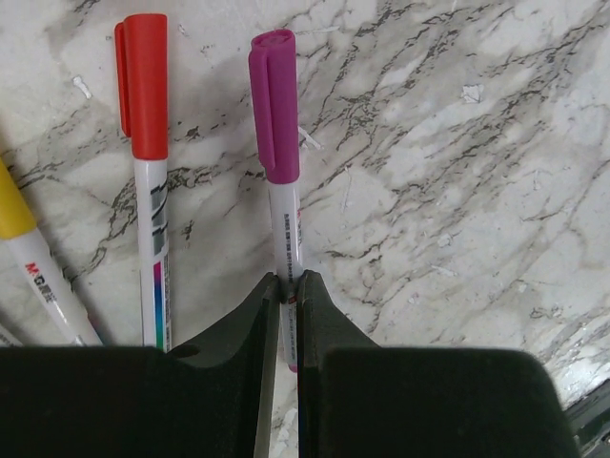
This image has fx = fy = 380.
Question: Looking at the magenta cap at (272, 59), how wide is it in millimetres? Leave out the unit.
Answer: 12

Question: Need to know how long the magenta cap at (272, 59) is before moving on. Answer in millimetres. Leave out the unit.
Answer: 42

